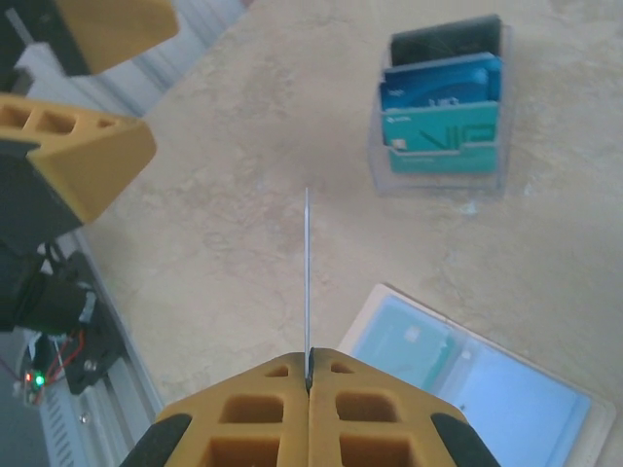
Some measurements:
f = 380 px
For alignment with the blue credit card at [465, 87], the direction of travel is right.
